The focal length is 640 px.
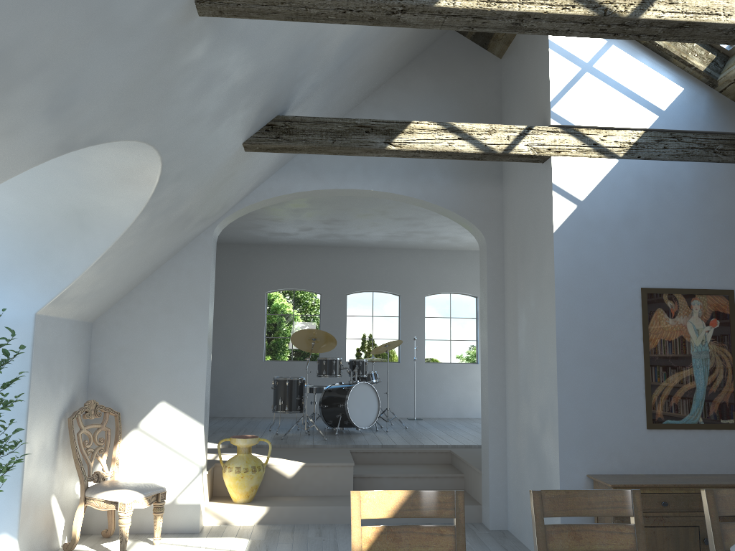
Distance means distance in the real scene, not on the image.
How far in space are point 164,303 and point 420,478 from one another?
3.20 metres

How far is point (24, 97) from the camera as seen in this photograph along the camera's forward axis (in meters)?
2.53

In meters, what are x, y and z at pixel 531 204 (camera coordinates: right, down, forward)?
(1.37, -0.60, 5.32)

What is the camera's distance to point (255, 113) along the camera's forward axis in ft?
14.5

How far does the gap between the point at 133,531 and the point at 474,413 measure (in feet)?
22.1

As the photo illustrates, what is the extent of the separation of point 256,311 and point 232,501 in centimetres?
516

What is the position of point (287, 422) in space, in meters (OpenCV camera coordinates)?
(-1.25, 2.29, 9.92)

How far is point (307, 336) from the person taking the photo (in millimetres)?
8447

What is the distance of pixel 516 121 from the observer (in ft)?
19.0

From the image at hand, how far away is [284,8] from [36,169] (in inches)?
84.4

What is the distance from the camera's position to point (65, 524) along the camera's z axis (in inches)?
203

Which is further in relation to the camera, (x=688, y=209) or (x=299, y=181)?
(x=299, y=181)

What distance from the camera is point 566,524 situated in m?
2.62

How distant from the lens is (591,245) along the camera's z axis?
4829 millimetres

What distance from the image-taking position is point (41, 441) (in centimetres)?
466

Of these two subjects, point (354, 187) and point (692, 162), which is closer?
point (692, 162)

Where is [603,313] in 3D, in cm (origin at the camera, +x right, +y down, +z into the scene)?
(177, 29, 477)

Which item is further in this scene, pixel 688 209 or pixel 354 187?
pixel 354 187

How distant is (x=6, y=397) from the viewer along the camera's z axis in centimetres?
444

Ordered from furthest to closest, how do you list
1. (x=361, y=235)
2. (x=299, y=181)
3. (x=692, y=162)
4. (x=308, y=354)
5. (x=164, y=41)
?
(x=308, y=354) → (x=361, y=235) → (x=299, y=181) → (x=692, y=162) → (x=164, y=41)

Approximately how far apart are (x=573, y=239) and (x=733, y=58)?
188cm

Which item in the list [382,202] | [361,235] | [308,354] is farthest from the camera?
[308,354]

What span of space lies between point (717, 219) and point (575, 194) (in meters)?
1.14
